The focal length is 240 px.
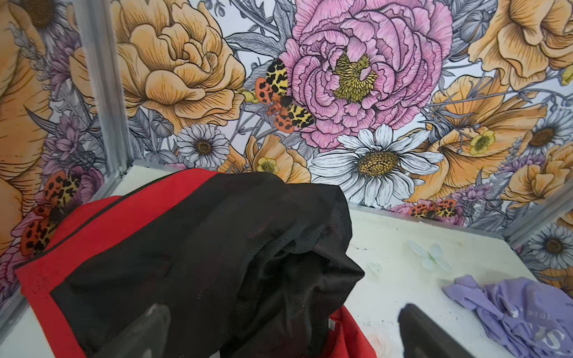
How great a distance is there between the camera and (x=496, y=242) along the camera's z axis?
74.8 cm

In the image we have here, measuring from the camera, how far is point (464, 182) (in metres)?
0.689

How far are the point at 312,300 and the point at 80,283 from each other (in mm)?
330

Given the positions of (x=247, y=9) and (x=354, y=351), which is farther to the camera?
(x=247, y=9)

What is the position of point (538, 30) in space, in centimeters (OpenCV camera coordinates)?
(49.0, -26.9, 47.4)

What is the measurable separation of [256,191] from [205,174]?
199 millimetres

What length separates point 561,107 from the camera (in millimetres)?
566

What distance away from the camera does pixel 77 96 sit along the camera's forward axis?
434mm

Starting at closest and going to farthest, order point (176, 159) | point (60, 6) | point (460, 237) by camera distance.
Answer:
point (60, 6) → point (176, 159) → point (460, 237)

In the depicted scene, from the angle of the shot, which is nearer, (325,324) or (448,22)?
(325,324)

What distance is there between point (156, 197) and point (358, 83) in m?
0.462

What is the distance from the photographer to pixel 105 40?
44.3cm

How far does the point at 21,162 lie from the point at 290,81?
0.465 meters

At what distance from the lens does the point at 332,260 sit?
0.908 ft

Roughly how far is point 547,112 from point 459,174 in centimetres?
21.3

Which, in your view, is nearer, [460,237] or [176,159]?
[176,159]

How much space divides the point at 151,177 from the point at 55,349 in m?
0.338

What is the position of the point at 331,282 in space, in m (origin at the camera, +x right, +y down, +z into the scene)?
(0.051, 0.110, 0.270)

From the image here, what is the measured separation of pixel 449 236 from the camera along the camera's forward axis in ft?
2.326

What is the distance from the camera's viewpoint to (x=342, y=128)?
1.928 ft

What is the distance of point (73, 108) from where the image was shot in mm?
430

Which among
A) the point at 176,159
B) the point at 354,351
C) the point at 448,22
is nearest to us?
the point at 354,351

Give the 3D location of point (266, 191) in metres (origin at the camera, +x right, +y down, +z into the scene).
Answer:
(-0.027, 0.017, 0.325)
